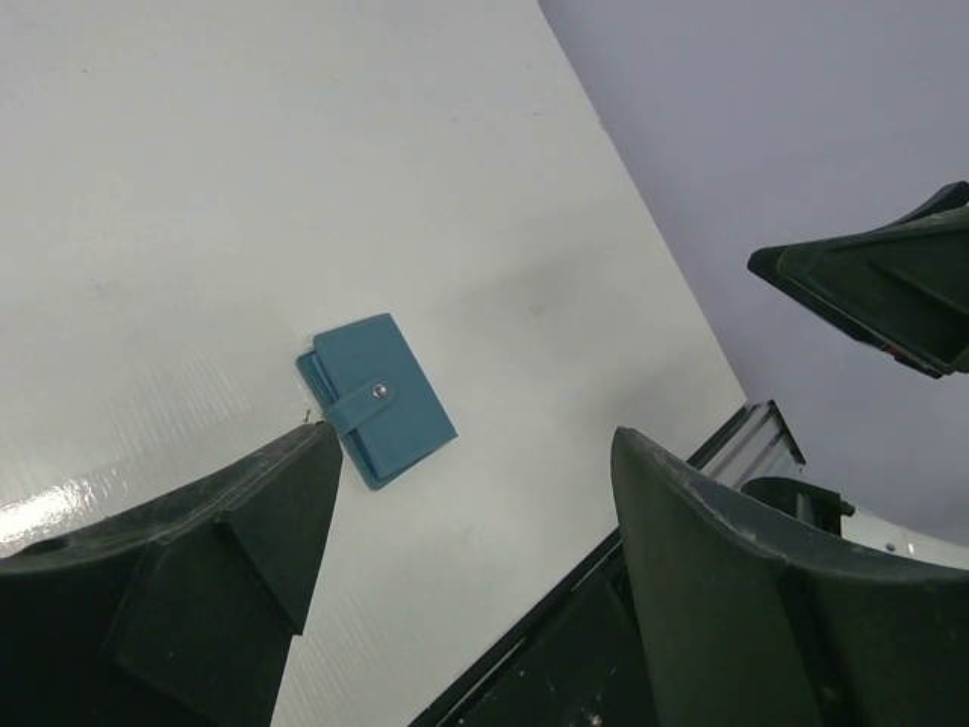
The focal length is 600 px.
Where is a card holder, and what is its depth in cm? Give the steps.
Position in the image: (361, 371)
Opposite edges: (337, 329), (413, 464)
Apparent size = sqrt((413 - 337)^2 + (464 - 329)^2) = 155 px
Physical size: about 10.6 cm
Distance from the camera = focal length * physical size / apparent size = 600 * 10.6 / 155 = 41.0 cm
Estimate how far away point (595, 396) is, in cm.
57.6
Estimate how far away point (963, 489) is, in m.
0.65
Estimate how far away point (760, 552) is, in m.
0.07
